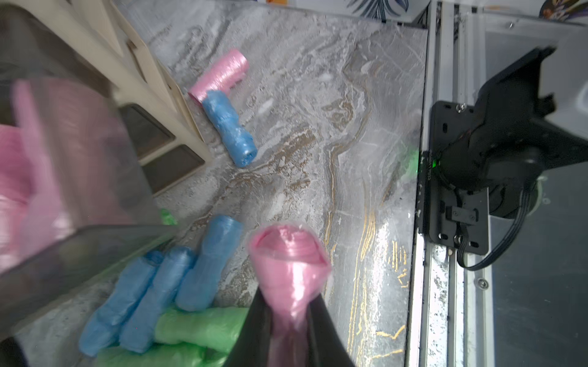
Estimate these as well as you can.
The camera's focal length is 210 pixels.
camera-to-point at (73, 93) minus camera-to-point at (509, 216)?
-12.3 cm
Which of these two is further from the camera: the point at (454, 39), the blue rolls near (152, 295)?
the point at (454, 39)
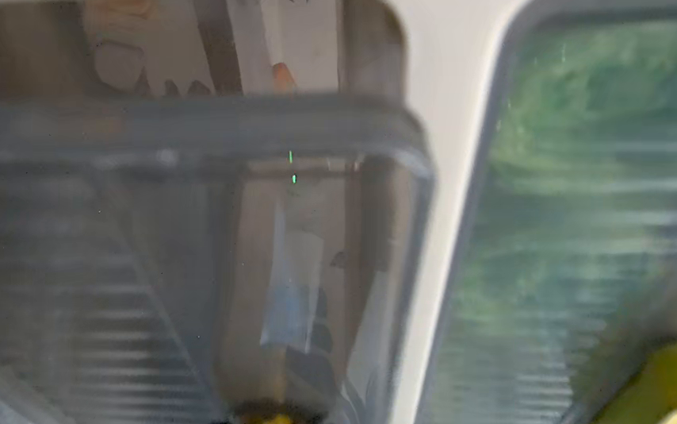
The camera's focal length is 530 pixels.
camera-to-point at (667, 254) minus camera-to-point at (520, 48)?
2.2 cm
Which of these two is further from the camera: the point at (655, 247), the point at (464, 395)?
the point at (464, 395)
